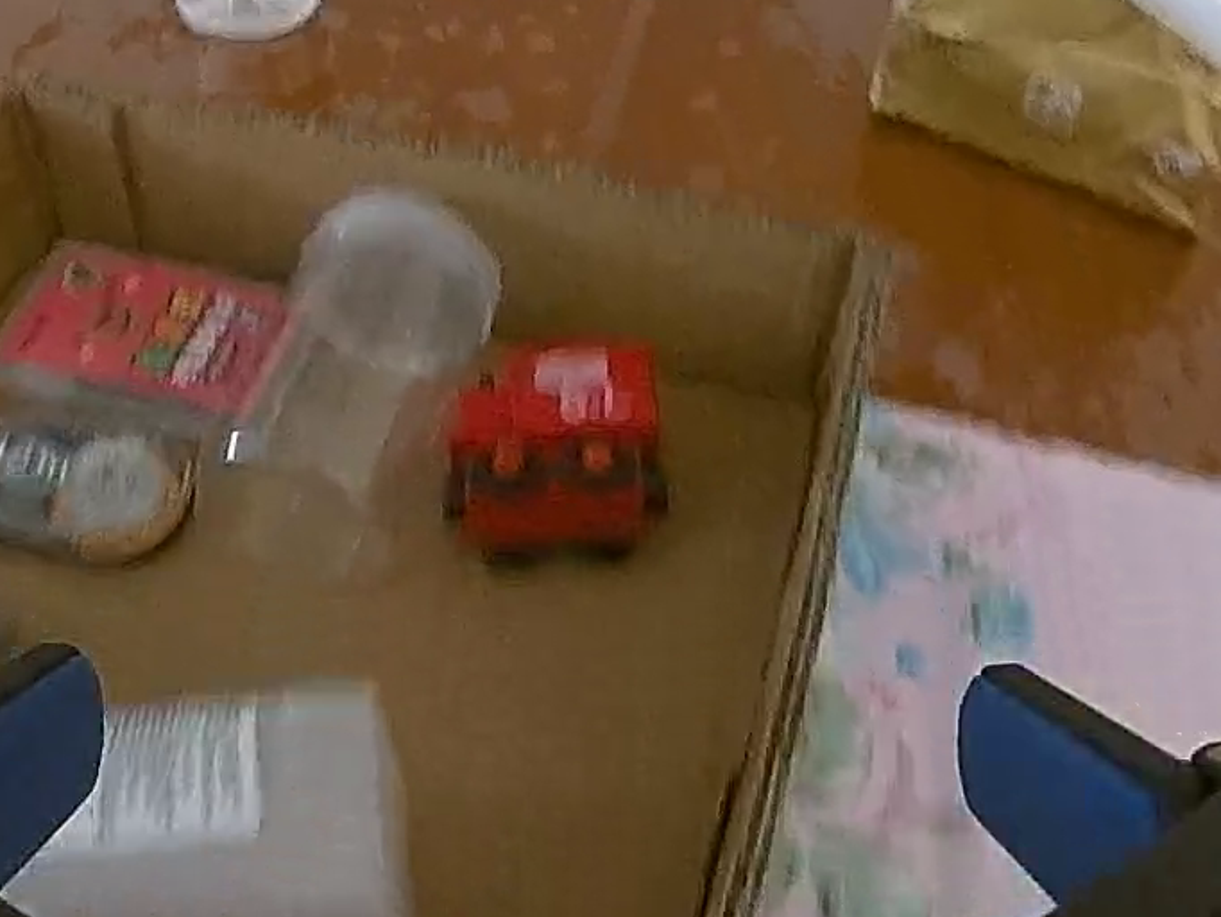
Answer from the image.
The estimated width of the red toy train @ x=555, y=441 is 2.0 inches.
